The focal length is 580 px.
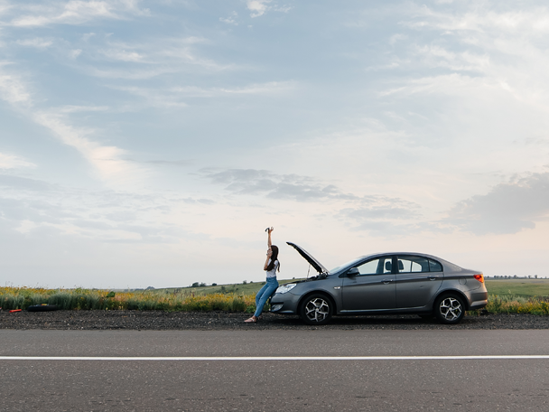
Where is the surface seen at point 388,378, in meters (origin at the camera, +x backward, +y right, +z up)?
(-6.15, 1.24, -1.87)

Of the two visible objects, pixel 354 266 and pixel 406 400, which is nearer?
pixel 406 400

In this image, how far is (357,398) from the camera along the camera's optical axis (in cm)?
532

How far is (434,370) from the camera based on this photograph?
6508mm

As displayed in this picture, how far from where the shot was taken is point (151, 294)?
18.6 metres

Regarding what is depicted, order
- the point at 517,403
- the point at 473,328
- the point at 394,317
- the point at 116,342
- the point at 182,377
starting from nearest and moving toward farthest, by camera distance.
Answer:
1. the point at 517,403
2. the point at 182,377
3. the point at 116,342
4. the point at 473,328
5. the point at 394,317

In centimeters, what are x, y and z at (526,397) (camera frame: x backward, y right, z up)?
(-518, 239, -183)

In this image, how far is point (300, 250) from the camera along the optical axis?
43.4 ft

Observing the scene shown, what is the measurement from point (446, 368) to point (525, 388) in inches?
47.4

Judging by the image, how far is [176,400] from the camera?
18.1 feet

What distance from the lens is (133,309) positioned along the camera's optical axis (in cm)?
1695

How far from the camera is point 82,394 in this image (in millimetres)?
5866

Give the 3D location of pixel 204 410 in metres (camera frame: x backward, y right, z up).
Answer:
(-5.13, -0.58, -1.76)

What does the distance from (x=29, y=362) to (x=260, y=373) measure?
3.04 m

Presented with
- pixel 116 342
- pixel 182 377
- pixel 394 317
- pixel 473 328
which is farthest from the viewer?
pixel 394 317

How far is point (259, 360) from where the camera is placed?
741cm

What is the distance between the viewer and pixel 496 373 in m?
6.26

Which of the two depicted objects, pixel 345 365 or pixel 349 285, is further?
pixel 349 285

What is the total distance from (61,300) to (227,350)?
402 inches

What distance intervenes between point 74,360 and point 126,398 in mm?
2386

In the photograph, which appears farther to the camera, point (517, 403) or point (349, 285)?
point (349, 285)

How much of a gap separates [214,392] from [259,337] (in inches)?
169

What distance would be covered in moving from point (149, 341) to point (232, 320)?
3.93m
